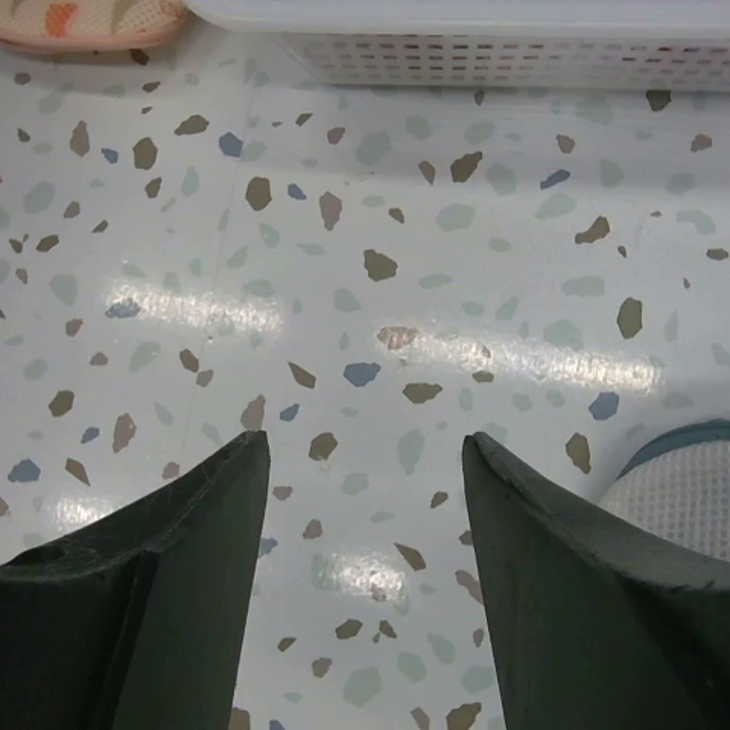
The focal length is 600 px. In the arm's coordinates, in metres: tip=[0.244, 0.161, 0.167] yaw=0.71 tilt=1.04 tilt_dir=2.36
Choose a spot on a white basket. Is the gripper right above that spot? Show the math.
White basket: pixel (618, 60)
Spot straight below the gripper: (405, 459)
Error right in the image ≈ 0.098 m
Error up in the image ≈ 0.171 m
Image right, in the arm's axes = (cos(yaw), sin(yaw)) = (cos(0.71), sin(0.71)) = (0.758, 0.652)
Image up, in the arm's axes = (-sin(yaw), cos(yaw)) = (-0.652, 0.758)
Move = error right × image right + error up × image up = 0.098 × (0.758, 0.652) + 0.171 × (-0.652, 0.758) = (-0.037, 0.194) m
Goal = tip + move = (0.244, 0.161) + (-0.037, 0.194) = (0.207, 0.355) m
Distance to move = √((-0.037)² + 0.194²) = 0.197 m
Lined up (within 0.02 m)? 0.197 ≥ 0.02, so no
